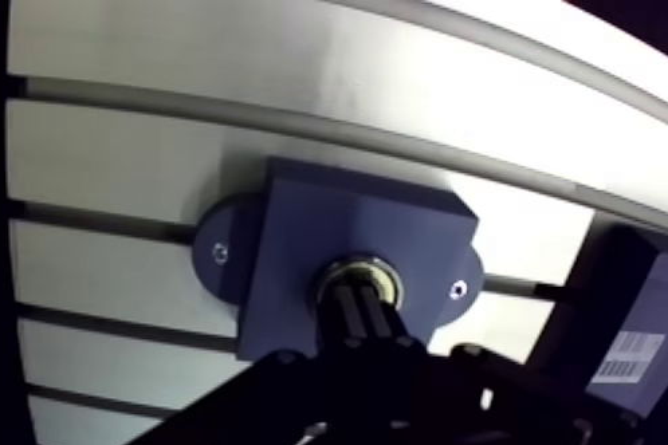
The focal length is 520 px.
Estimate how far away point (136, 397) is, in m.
0.24
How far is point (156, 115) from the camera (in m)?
0.18
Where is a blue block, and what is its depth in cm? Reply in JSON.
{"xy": [354, 235], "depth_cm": 17.1}
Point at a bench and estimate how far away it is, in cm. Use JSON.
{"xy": [126, 161], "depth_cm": 18.3}
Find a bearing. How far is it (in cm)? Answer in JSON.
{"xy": [368, 266], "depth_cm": 17.3}
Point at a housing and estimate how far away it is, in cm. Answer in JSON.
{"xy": [287, 248], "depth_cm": 17.3}
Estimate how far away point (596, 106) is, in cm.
17.3
